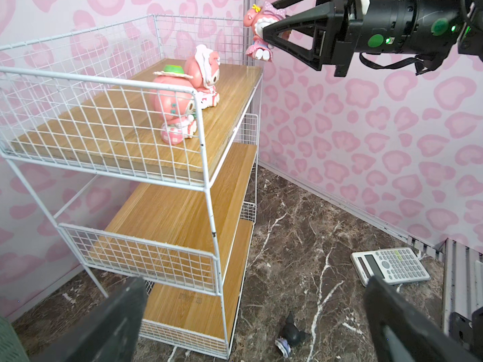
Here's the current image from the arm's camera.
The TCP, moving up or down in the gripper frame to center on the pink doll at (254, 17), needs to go 0.108 m up.
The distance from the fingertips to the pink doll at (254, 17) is 0.280 m.
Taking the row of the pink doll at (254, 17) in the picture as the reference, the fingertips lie below it.
